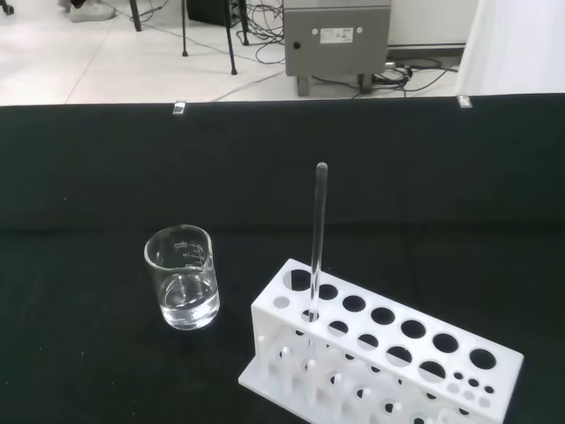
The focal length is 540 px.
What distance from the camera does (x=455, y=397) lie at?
42.4cm

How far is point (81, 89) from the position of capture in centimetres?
258.9

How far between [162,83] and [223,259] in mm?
2138

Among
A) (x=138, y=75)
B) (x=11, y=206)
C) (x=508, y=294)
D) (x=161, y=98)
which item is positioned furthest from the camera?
(x=138, y=75)

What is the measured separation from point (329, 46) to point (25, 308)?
6.558 feet

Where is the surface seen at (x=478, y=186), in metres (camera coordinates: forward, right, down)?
(0.765, 0.272, -0.037)

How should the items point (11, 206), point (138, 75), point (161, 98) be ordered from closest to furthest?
point (11, 206), point (161, 98), point (138, 75)

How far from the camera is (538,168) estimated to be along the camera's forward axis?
0.796 meters

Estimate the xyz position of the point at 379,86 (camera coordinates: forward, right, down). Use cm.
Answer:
(261.7, 45.5, -61.5)

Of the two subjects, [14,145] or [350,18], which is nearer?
[14,145]

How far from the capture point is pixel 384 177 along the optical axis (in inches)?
30.96

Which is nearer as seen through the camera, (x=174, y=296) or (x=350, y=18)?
(x=174, y=296)

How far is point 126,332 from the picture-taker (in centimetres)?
58.9

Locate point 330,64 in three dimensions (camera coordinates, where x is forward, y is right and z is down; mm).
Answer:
(2427, 204, -665)

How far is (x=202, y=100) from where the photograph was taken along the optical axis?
2500mm

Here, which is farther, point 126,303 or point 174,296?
point 126,303

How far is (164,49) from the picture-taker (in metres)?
2.928

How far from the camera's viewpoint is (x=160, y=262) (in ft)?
1.884

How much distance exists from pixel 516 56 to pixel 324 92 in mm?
1349

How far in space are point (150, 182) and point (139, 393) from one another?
0.348 m

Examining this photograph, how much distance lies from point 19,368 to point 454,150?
0.652 metres

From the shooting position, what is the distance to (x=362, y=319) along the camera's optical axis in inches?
19.02

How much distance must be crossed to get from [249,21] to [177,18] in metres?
0.441
